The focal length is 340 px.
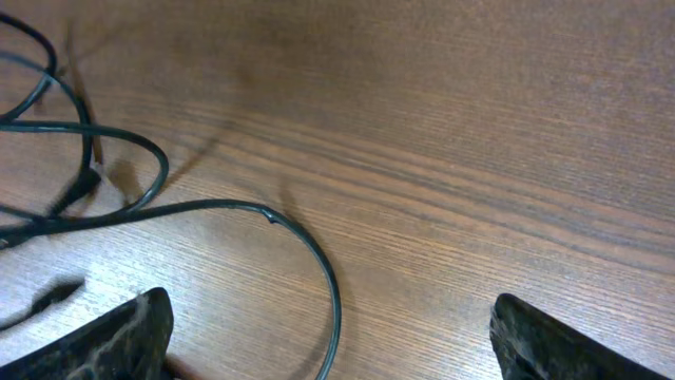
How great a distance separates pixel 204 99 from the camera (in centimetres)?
24.2

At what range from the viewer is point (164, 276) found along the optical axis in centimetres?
25.1

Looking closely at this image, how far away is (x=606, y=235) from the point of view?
0.187 meters

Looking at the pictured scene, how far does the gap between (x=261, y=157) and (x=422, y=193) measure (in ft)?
0.357

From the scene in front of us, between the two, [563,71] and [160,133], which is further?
[160,133]

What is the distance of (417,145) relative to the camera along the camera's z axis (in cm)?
20.9

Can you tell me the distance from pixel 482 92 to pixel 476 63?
17 millimetres

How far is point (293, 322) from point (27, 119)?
0.898ft

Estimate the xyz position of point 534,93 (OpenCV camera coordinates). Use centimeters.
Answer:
(11.4, -5.4, 19.4)

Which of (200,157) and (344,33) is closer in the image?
(344,33)

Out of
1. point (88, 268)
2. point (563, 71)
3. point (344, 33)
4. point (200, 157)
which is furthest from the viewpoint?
point (88, 268)

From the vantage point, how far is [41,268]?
277 mm

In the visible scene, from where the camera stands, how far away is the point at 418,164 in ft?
0.686

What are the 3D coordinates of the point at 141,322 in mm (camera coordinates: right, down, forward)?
(-45, 32, 80)

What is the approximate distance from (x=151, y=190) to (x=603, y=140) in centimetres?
29.3

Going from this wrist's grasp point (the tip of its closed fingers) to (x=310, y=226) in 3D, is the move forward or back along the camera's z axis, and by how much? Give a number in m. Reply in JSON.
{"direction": "forward", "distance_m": 0.130}

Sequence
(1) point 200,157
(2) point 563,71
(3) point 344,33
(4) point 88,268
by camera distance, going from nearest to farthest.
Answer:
1. (2) point 563,71
2. (3) point 344,33
3. (1) point 200,157
4. (4) point 88,268

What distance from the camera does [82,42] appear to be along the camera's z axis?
26.7 centimetres

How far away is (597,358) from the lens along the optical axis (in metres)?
0.061

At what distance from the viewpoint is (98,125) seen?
10.37 inches

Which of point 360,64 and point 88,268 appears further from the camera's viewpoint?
point 88,268

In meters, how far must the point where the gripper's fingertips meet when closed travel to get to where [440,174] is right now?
0.136

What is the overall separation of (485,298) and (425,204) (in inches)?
2.57

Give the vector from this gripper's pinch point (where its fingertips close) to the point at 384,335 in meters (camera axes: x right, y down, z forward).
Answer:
(0.031, 0.058, 0.120)

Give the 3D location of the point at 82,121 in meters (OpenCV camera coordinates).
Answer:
(-0.198, -0.052, 0.267)

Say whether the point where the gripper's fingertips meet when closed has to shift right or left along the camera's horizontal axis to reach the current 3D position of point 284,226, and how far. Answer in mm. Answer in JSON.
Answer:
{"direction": "left", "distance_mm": 34}
